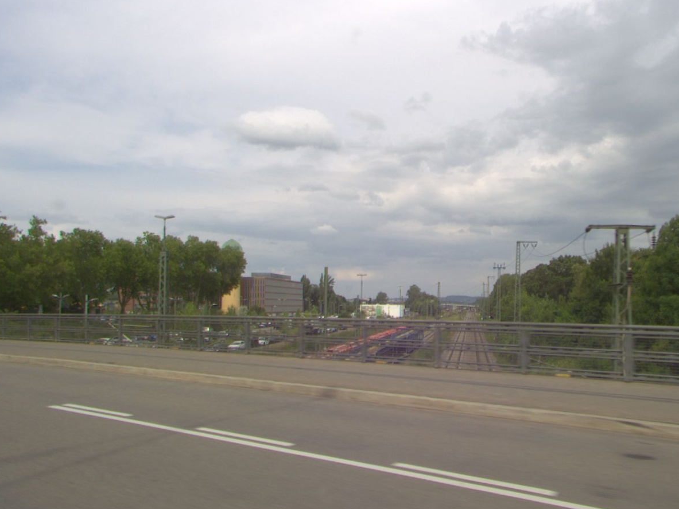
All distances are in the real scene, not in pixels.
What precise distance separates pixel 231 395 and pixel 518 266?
64.8 metres

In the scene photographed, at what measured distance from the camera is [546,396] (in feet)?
28.7

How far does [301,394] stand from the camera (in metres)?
10.1

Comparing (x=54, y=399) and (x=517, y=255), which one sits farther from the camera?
(x=517, y=255)

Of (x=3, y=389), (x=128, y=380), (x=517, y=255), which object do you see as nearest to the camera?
(x=3, y=389)

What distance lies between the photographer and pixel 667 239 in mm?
53855

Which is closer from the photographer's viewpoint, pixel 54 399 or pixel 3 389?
pixel 54 399

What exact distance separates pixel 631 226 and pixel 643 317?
37482mm

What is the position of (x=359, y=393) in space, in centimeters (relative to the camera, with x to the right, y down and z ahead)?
(34, 224, 935)

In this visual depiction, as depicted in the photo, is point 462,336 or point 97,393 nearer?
point 97,393

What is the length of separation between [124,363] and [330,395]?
6662mm

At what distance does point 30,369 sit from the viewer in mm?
14159

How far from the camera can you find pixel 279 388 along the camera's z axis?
10.5 m

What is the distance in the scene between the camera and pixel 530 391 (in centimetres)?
934

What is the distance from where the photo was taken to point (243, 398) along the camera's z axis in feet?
32.0

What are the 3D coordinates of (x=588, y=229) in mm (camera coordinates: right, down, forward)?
(10046, -973, 21784)

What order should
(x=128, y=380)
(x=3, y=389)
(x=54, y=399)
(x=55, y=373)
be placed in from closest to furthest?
(x=54, y=399) < (x=3, y=389) < (x=128, y=380) < (x=55, y=373)

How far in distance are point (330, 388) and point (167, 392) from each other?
2.98 metres

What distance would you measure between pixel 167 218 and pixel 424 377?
93.2 feet

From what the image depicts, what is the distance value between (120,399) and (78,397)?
87 cm

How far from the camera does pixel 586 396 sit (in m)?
8.68

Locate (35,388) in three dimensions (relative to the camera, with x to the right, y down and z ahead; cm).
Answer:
(-542, 235, 1076)

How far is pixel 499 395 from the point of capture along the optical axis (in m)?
8.97
